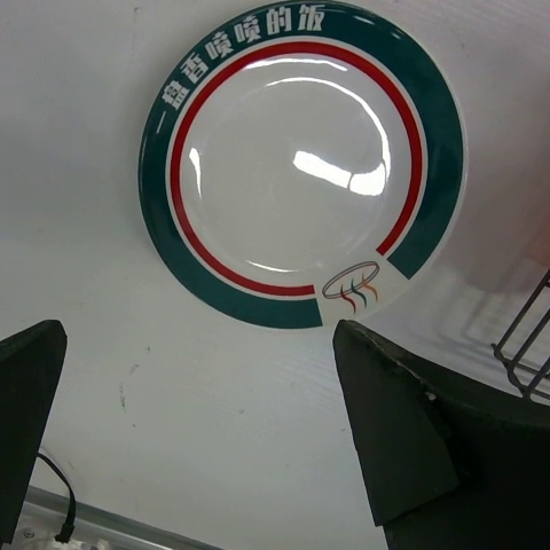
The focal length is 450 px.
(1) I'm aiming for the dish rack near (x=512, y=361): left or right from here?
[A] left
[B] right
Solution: [B] right
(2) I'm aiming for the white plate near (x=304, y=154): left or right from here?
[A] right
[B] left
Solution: [A] right
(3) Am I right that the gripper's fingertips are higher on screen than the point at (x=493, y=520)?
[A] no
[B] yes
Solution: [B] yes
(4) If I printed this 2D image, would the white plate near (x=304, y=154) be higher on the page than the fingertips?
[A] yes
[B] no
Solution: [A] yes
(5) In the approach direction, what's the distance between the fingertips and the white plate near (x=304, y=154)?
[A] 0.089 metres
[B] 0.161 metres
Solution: [B] 0.161 metres
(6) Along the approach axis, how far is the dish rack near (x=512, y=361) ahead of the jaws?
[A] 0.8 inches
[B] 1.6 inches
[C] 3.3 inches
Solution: [C] 3.3 inches
